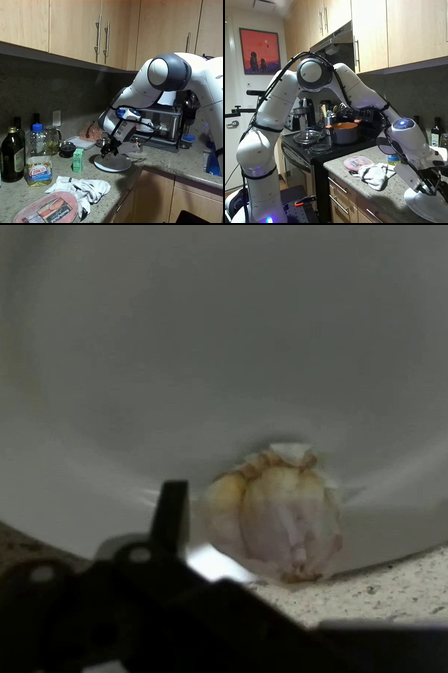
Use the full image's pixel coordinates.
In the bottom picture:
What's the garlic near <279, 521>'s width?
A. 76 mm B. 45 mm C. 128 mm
B
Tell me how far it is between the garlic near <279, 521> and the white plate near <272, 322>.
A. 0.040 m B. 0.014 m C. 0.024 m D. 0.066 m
D
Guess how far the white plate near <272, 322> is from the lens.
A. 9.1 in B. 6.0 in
B
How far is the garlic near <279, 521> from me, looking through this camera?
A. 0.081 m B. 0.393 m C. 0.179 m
C
